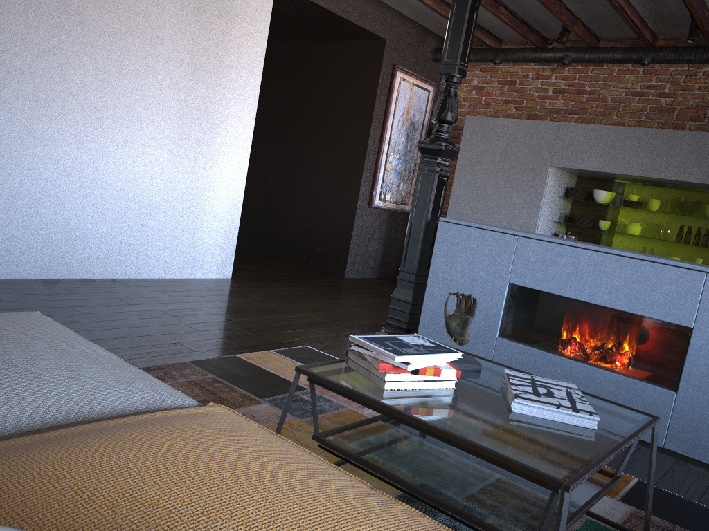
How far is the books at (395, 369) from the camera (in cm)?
172.1
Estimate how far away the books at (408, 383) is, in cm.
174.8
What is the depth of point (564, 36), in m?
5.468
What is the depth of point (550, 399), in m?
1.726
